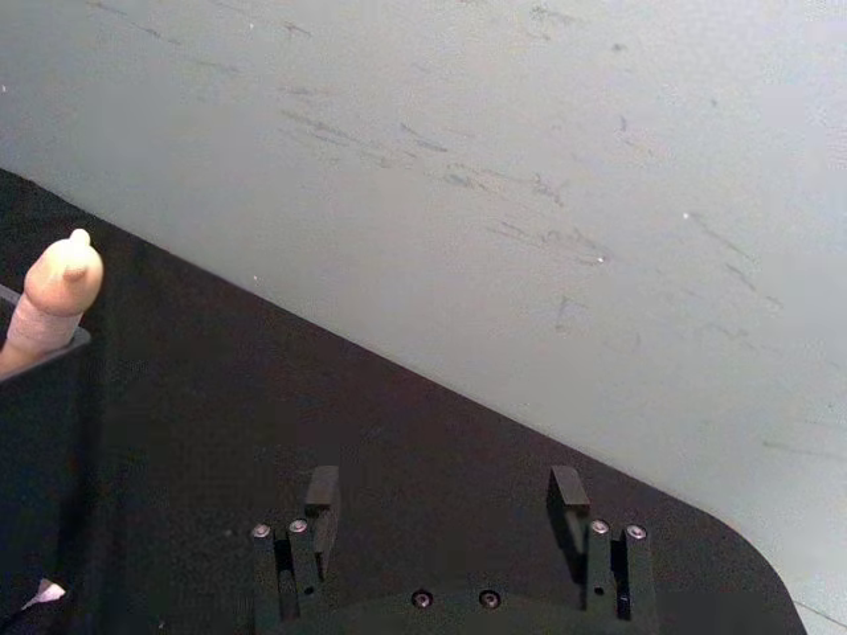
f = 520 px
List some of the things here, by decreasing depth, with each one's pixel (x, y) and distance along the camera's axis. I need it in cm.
1. black plastic bin: [39, 406], 15.6 cm
2. beige rubber doll: [65, 281], 13.9 cm

